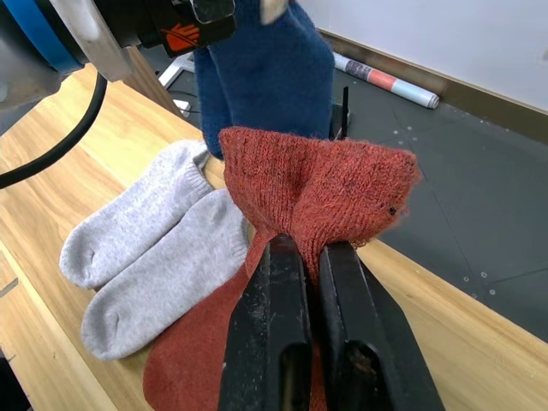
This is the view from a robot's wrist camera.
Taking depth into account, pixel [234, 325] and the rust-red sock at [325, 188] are 4 centimetres apart.
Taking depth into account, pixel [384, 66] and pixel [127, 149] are 93 centimetres apart.
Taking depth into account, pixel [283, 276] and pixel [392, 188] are 4 centimetres apart.
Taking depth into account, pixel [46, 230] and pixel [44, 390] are 17 centimetres apart.
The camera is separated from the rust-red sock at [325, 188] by 9 centimetres.
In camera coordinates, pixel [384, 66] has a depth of 107 centimetres.
